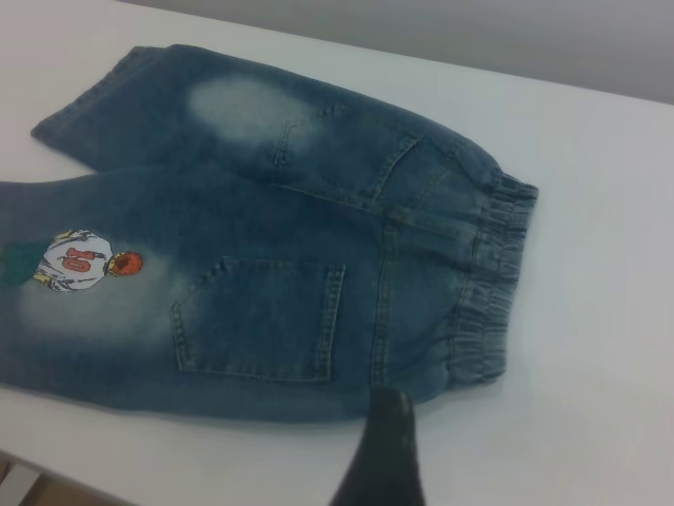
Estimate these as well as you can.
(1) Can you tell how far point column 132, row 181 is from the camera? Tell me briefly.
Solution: In camera coordinates, point column 132, row 181 has a depth of 61.9 cm.
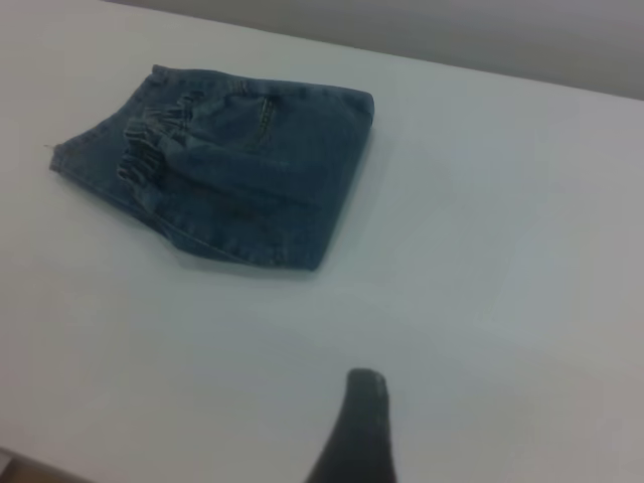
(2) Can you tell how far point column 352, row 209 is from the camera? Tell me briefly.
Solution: In camera coordinates, point column 352, row 209 has a depth of 57.8 cm.
